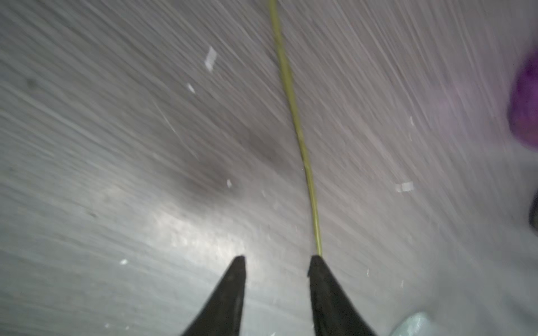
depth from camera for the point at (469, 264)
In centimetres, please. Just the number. 25.7
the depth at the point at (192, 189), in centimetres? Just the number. 11.4
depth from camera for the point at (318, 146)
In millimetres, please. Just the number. 136
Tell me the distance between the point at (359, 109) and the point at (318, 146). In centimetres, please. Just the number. 4.2
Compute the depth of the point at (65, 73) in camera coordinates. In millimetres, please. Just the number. 84
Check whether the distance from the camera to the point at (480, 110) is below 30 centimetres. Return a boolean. True
